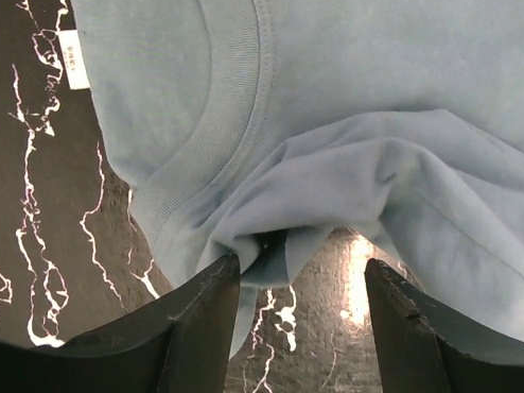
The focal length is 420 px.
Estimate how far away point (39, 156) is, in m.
0.197
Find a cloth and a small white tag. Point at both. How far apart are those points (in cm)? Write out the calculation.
Cloth: at (447, 108), depth ≈ 19.3 cm
Small white tag: at (69, 41), depth ≈ 18.3 cm
Offset across the image ≈ 17.4 cm
Depth offset = 19.3 − 18.3 = 1.0 cm
Straight-line distance = √(offset across the image² + depth offset²) = √(17.4² + 1.0²) = 17.4 cm
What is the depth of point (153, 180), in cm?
19.2
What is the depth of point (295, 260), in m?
0.173
